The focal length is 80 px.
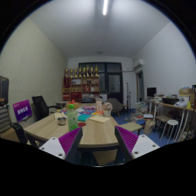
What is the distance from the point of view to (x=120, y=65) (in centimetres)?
382.8

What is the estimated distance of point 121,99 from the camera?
3.913m

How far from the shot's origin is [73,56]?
3520 millimetres

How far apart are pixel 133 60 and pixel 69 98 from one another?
13.424 ft

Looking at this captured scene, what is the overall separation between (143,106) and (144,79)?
1.497m

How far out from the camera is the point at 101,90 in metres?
3.860

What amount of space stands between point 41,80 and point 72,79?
6.372 ft

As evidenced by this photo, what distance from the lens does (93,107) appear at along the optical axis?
46.42 inches

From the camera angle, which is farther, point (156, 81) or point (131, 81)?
point (131, 81)

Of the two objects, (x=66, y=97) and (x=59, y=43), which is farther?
(x=66, y=97)

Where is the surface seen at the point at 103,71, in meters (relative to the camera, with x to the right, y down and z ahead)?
(0.270, -1.365, 3.813)

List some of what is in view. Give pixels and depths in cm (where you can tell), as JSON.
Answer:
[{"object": "white stool", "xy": [171, 122]}, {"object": "black chair", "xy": [39, 106], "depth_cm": 139.6}, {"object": "green bottle", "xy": [72, 118], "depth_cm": 39.9}, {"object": "purple sign", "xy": [22, 111]}, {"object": "wooden table", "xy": [39, 130], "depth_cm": 40.8}, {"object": "desk", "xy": [171, 105]}]

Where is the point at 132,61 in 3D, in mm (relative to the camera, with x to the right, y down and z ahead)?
(2003, -2110, 3816)

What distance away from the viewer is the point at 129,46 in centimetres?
262.9

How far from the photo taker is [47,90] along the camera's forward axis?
2.166 meters

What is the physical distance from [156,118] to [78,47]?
3.750 meters

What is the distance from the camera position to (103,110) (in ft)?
2.780

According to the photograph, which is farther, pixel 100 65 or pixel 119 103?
pixel 100 65
